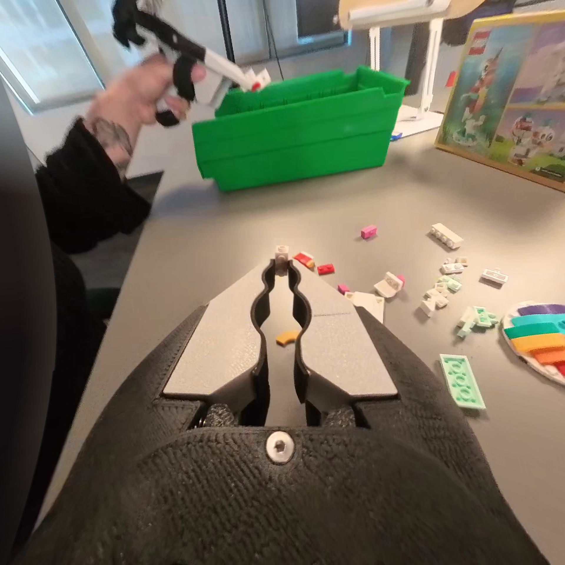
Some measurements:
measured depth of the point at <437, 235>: 24.3 centimeters
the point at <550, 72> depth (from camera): 24.4 centimeters
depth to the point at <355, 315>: 9.1 centimeters
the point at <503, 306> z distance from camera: 18.4 centimeters
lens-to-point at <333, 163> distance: 36.4 centimeters
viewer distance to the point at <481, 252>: 22.5 centimeters
